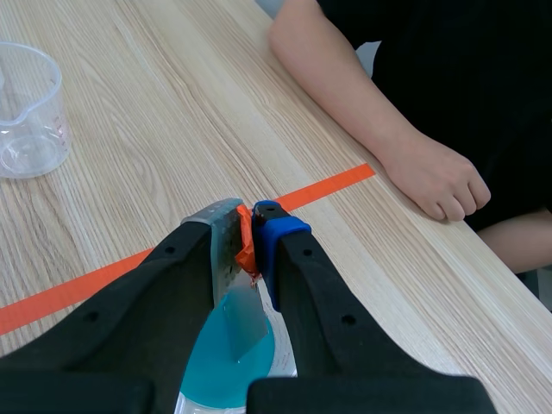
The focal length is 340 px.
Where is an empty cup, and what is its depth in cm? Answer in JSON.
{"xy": [25, 112], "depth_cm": 24.2}
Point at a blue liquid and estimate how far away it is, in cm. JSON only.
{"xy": [216, 370], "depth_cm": 23.0}
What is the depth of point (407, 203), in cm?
41.0
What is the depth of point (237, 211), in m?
0.120
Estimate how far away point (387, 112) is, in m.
0.420
